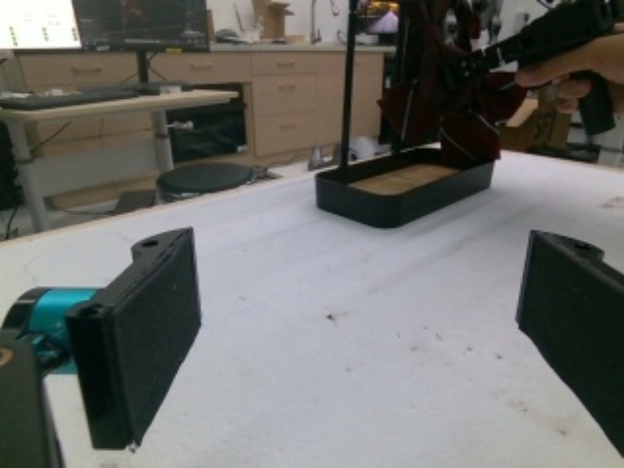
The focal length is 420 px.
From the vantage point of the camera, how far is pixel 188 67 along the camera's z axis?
246.4 cm

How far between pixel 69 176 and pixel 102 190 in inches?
27.78

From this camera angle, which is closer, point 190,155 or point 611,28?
point 611,28

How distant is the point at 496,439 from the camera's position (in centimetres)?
16.1

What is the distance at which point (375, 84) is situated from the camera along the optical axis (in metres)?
3.407

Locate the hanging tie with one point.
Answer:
(447, 96)

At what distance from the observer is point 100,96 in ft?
4.644

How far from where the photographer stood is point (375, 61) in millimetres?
3347

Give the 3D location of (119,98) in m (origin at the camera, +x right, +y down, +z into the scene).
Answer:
(-0.660, -0.466, 1.456)

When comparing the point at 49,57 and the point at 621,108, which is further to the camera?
the point at 49,57

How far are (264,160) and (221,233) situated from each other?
8.862ft

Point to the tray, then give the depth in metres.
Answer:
(402, 195), 0.349 metres

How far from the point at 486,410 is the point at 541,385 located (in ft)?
0.108

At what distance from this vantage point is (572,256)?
0.274ft

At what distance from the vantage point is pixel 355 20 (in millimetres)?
383

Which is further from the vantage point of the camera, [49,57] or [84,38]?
[49,57]

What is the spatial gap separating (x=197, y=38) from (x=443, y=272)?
185.0cm

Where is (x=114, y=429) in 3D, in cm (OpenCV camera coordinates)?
(-3.4, 3.3, 7.2)

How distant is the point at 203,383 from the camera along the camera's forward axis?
193mm
